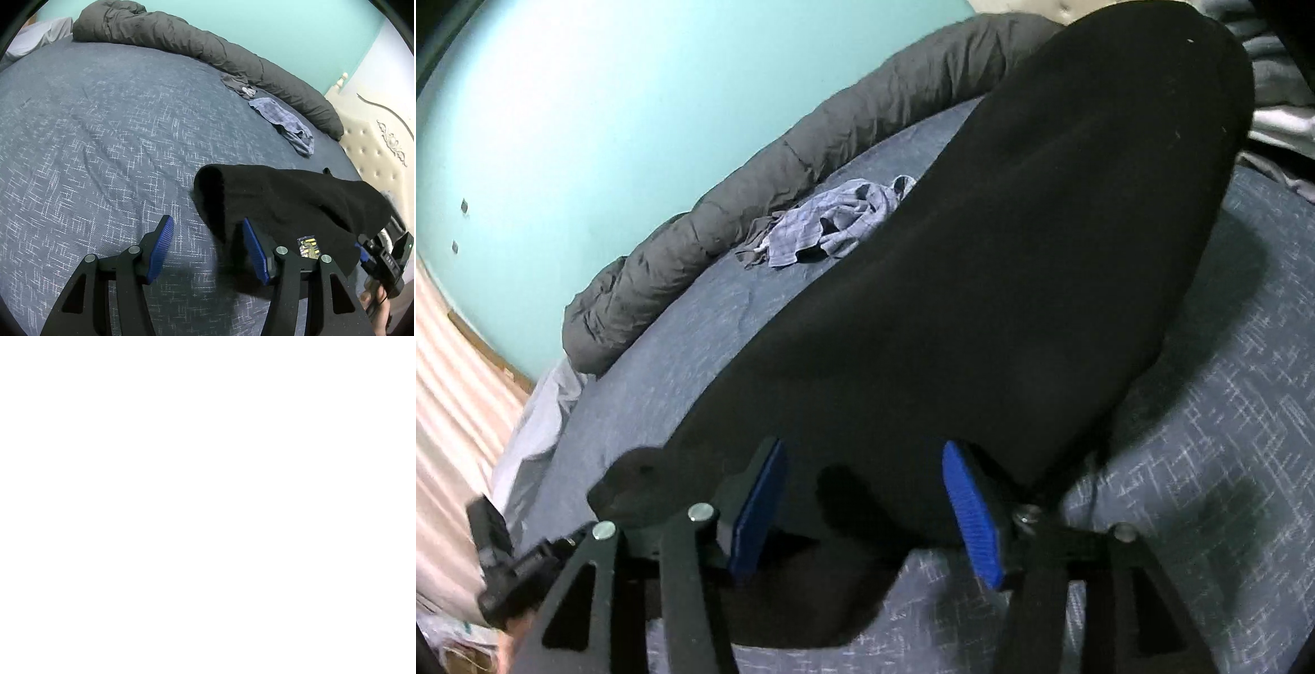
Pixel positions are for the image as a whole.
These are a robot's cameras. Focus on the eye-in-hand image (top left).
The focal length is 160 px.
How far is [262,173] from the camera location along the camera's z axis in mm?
164

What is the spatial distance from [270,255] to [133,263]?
0.230ft

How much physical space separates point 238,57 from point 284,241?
75.3 cm

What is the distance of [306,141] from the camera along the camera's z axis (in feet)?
1.352

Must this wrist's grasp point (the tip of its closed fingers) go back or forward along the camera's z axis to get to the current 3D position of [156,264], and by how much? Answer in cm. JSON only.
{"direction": "back", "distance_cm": 5.6}

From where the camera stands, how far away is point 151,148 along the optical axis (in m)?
0.188

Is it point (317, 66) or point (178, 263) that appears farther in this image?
point (317, 66)

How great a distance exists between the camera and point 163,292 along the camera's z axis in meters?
0.109

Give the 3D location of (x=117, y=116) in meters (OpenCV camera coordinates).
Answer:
(-0.129, -0.088, 0.194)

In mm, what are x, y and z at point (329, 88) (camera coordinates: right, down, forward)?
(1078, -785, 935)

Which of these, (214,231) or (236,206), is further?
(214,231)

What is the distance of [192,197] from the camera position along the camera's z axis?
0.176m

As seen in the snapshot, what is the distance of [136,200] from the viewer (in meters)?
0.143

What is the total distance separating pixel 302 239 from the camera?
0.131 m

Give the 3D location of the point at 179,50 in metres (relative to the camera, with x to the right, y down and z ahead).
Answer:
(-0.115, -0.525, 0.503)

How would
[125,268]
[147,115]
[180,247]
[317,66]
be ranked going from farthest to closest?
[317,66] → [147,115] → [180,247] → [125,268]

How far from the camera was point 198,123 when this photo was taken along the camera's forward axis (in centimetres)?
26.6

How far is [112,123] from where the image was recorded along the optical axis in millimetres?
181

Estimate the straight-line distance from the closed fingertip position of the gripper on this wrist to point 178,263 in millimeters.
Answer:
51

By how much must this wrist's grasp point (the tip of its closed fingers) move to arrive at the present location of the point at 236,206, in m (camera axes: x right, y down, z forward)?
(0.026, -0.009, 0.008)

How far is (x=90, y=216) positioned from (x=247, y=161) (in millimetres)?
237

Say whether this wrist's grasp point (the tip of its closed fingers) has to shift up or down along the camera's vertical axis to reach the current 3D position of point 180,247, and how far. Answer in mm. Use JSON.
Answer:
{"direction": "down", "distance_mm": 32}

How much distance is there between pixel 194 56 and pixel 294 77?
24.16 inches

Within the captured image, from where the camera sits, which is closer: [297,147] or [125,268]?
[125,268]

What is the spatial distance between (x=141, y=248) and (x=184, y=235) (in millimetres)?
76

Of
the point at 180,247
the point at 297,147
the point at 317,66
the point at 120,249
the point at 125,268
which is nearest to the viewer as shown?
the point at 125,268

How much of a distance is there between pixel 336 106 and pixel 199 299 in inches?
58.88
